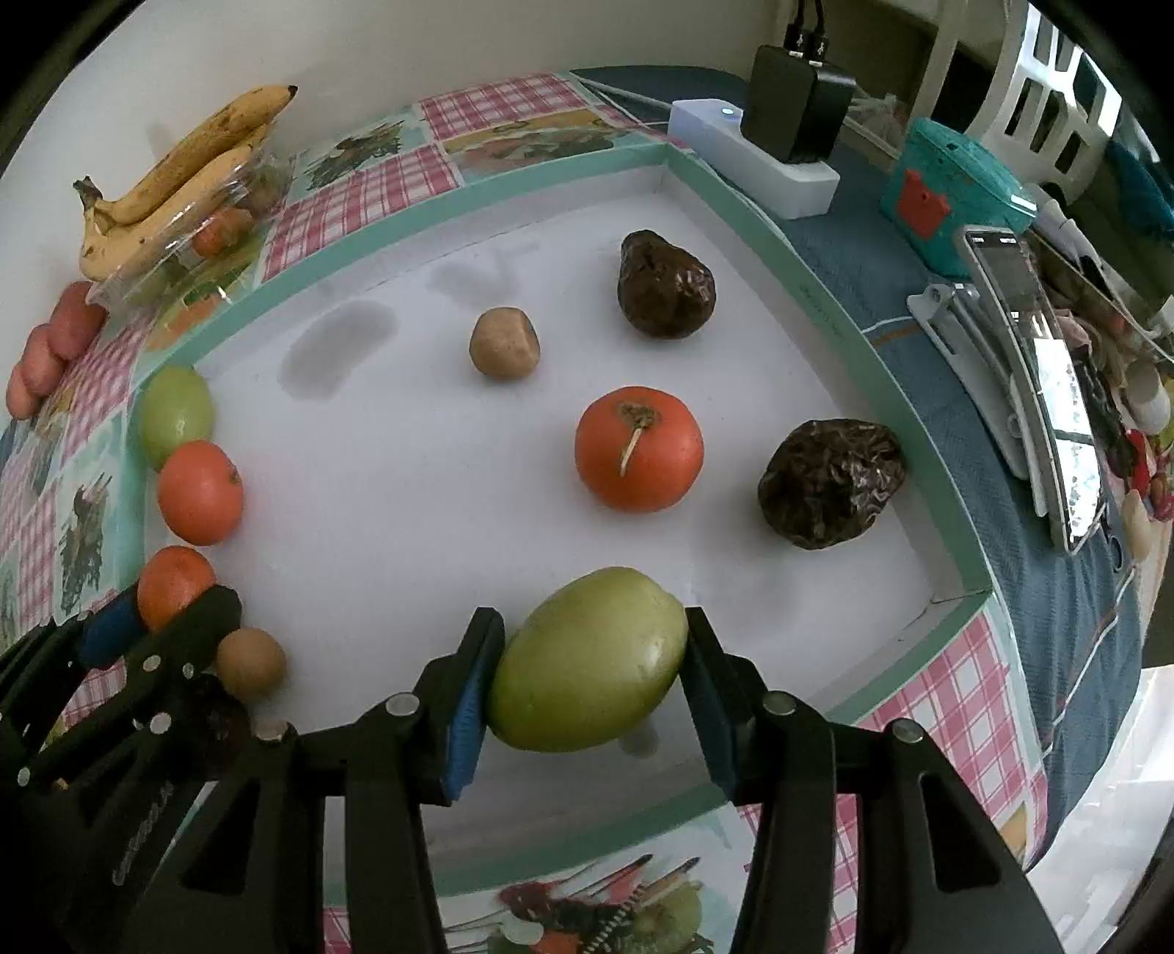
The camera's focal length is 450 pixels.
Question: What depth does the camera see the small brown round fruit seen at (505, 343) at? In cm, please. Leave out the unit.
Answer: 13.6

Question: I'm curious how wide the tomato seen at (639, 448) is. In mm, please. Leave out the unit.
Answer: 35

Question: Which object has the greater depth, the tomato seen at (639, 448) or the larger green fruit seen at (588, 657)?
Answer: tomato

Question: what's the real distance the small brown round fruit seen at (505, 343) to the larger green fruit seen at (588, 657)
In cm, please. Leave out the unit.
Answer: 10.0

